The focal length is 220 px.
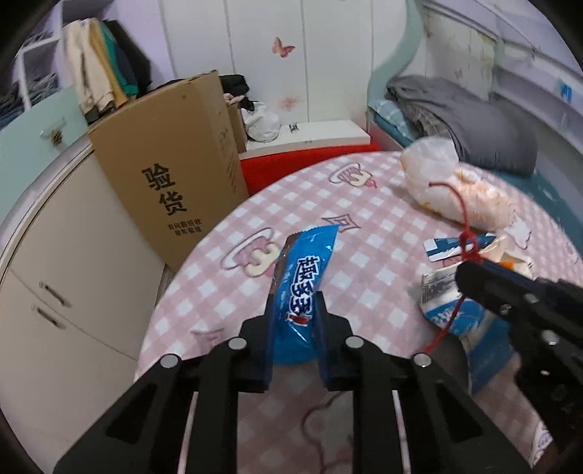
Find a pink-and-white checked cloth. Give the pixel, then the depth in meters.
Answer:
(255, 215), 0.208 meters

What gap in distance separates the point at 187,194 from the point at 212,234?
601mm

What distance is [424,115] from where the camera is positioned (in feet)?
2.421

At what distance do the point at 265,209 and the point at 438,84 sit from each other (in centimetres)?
137.5

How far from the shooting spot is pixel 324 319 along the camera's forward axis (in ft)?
0.307

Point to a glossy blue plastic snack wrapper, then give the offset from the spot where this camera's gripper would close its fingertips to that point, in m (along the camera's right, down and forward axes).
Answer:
(306,288), offset (0.007, -0.011, -0.015)

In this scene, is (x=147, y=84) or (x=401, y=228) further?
(x=147, y=84)

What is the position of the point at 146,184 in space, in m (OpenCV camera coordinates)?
(-0.505, -0.203, 0.633)

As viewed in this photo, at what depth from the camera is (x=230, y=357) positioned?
0.068 m

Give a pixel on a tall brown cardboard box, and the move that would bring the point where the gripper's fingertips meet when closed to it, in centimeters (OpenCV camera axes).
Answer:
(171, 171), offset (-39.3, -26.7, 49.2)

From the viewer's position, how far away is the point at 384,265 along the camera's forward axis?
0.521ft

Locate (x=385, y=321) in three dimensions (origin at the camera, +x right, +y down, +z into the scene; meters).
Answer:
(0.060, 0.050, 0.131)

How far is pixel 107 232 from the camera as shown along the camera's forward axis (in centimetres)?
59.6

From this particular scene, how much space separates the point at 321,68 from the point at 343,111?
0.309 meters

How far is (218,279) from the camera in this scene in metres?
0.164

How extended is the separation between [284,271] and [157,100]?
0.629 m

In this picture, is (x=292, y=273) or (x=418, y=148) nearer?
(x=292, y=273)

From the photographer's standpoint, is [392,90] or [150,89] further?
[392,90]

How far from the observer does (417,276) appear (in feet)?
0.489

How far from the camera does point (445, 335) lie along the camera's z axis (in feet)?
0.378
